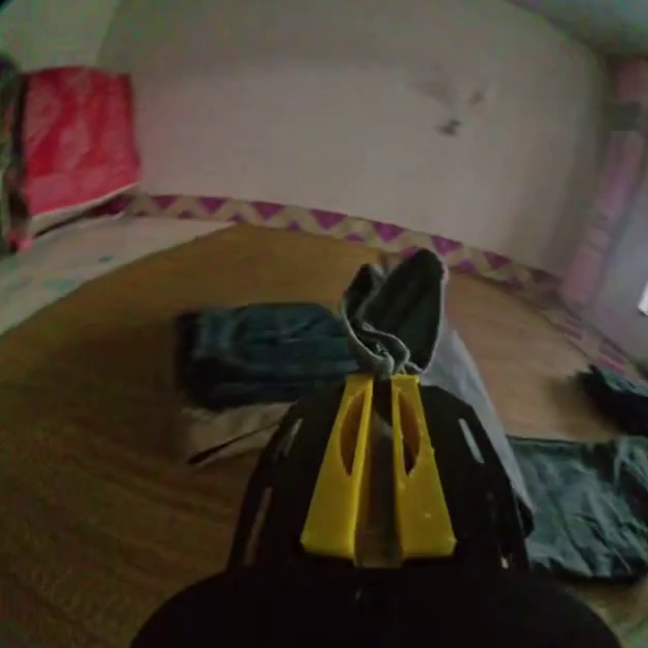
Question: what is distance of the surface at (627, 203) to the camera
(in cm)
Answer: 127.0 cm

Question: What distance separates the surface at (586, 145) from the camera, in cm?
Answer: 147.6 cm

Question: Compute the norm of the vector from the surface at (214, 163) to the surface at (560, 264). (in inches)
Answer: 108.8 in

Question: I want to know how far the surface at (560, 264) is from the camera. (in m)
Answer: 1.905 m

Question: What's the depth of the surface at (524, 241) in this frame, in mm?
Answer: 1899 mm

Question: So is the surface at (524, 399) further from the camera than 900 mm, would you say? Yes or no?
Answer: no

